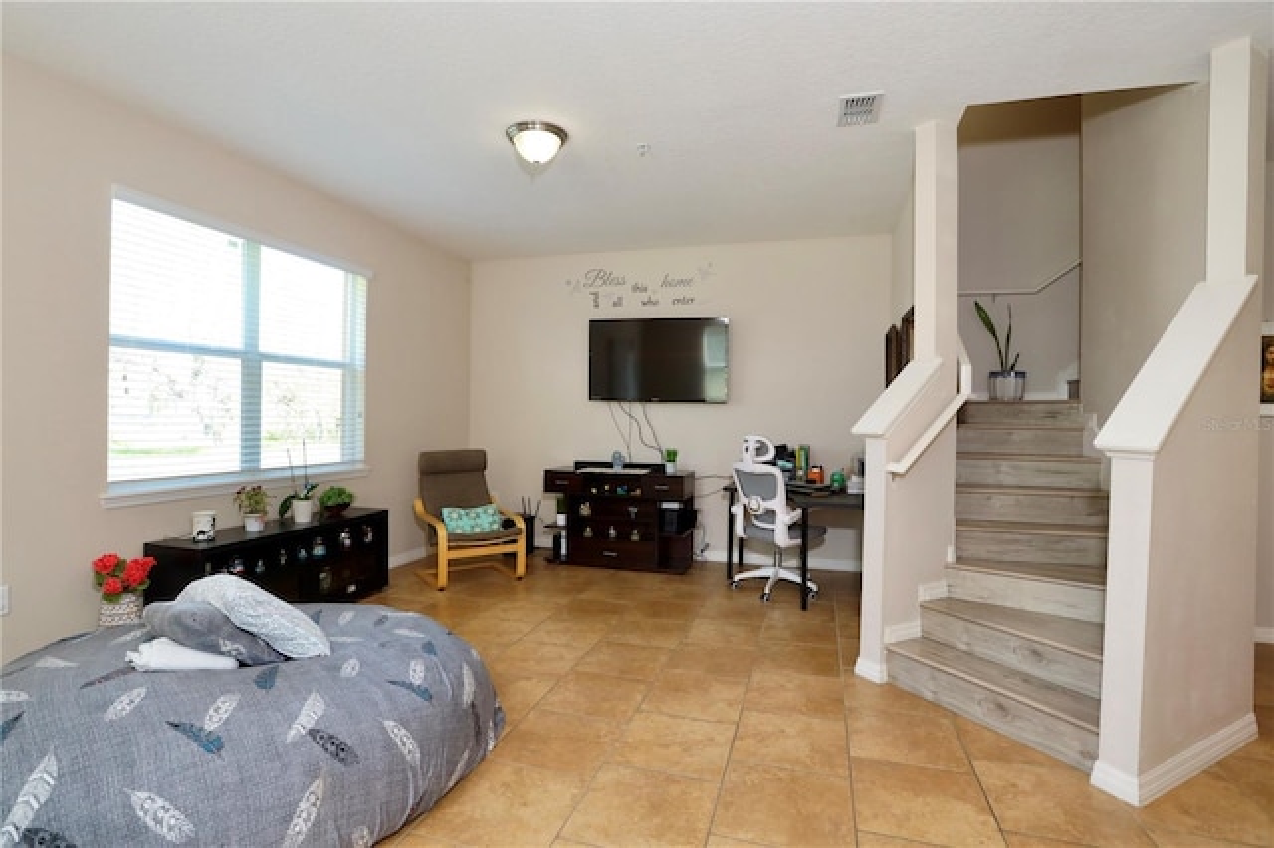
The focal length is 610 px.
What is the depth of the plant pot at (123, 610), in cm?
281.8
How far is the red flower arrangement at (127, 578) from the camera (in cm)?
278.5
